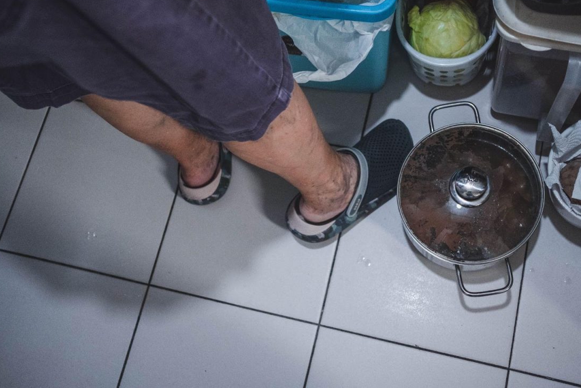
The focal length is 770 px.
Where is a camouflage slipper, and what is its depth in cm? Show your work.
Location: (369, 183)
Endpoints: (306, 241), (409, 132)
Apparent size = √((409 - 306)² + (241 - 132)²) = 150 px
True size ≈ 27.6 cm
Depth = focal length · true size / apparent size = 770 · 27.6 / 150 = 141.7 cm
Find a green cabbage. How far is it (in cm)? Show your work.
Location: (445, 29)
Endpoints: (409, 24), (484, 36)
Apparent size = √((484 - 409)² + (36 - 24)²) = 76 px
True size ≈ 13.5 cm
Depth = focal length · true size / apparent size = 770 · 13.5 / 76 = 136.8 cm
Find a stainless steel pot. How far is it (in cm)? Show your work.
Location: (469, 196)
Endpoints: (454, 103), (486, 294)
Apparent size = √((486 - 454)² + (294 - 103)²) = 194 px
True size ≈ 33.0 cm
Depth = focal length · true size / apparent size = 770 · 33.0 / 194 = 131.0 cm
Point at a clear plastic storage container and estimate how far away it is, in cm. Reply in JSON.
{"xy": [548, 76], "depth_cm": 128.9}
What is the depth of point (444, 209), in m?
1.308
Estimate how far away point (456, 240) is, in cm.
130.6
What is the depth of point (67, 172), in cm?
157.0
